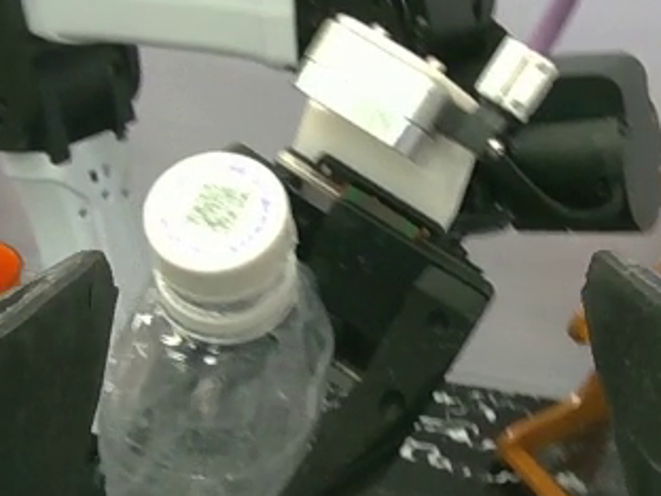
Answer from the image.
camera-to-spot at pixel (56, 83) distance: 46.3 cm.
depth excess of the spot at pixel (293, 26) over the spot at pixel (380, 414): 7.2 cm.
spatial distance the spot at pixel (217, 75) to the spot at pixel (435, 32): 50.2 cm.
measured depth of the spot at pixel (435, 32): 30.4 cm.
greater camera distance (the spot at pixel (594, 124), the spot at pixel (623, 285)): The spot at pixel (594, 124).
